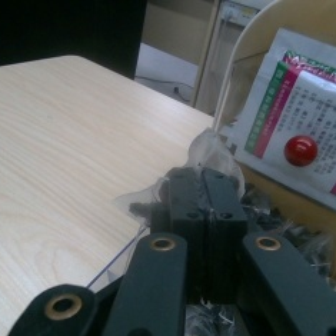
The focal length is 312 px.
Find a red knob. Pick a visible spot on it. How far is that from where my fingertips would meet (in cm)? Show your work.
Where the fingertips would meet: at (191, 189), depth ≈ 11.2 cm
Red knob: at (299, 150), depth ≈ 16.7 cm
Ahead = object depth - fingertip depth = 16.7 - 11.2 = 5.5 cm
Right of the fingertips ≈ 6.3 cm
Down from the fingertips ≈ -1.8 cm
Total distance = √(ahead² + right² + down²) = √(5.5² + 6.3² + (-1.8)²) = 8.6 cm
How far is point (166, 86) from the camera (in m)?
2.185
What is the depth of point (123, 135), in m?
0.412
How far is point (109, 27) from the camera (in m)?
1.176
